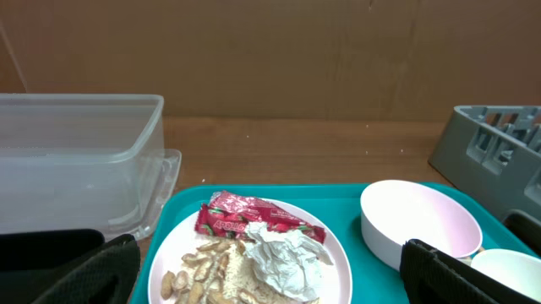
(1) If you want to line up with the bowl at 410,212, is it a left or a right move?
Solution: right
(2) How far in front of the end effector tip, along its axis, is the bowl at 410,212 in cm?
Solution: 20.3 centimeters
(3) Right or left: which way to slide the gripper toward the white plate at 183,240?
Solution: left
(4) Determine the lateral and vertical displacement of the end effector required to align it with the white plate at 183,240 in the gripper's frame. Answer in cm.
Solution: left: 9.5 centimeters, down: 14.1 centimeters
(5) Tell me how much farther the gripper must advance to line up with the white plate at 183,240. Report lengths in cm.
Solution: 15.1 centimeters
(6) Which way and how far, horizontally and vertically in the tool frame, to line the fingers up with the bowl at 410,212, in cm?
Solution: right: 17.3 centimeters, down: 14.5 centimeters
